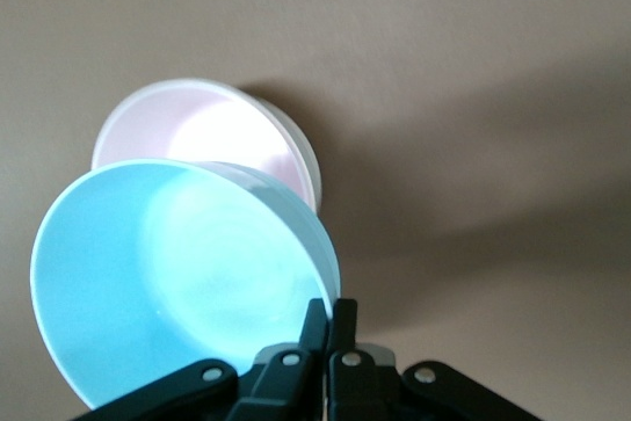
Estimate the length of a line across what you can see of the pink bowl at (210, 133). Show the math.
Real size ≈ 11.0 cm
Opposite edges: (109, 117), (314, 154)
Apparent size = √((314 − 109)² + (154 − 117)²) = 208 px
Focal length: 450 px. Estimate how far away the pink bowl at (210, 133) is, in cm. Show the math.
Depth = focal length × real size ÷ apparent size = 450 × 11.0 ÷ 208 = 23.8 cm
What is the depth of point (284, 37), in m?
0.246
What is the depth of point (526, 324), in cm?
24.7
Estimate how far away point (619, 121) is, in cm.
21.6
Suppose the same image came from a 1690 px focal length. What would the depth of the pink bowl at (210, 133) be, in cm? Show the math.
Depth = focal length × real size ÷ apparent size = 1690 × 11.0 ÷ 208 = 89.4 cm
